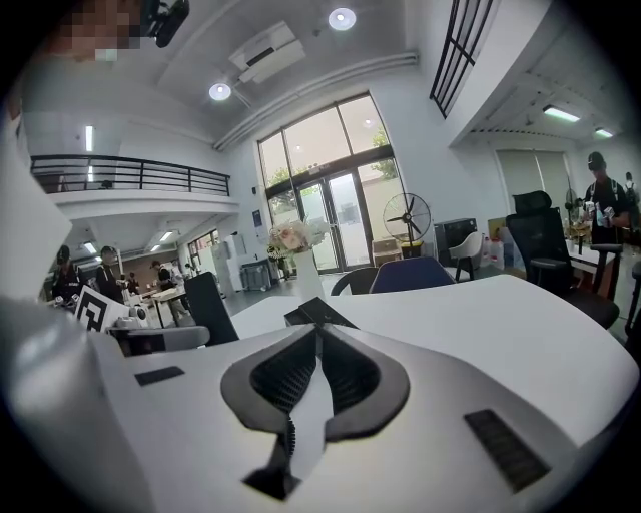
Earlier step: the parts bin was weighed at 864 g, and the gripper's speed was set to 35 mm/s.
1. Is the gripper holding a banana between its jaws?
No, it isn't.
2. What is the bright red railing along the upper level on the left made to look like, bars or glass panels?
The railing is black rather than red, and it is made of bars.
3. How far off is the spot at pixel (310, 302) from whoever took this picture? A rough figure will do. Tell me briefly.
0.4 meters.
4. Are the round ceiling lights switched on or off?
Switched on.
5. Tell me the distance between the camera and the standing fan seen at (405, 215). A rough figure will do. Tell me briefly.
That's 2.1 meters.
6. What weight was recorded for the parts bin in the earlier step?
The parts bin was recorded at 864 g.
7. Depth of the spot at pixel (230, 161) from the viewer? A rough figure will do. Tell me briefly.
Looks like 4.3 meters.
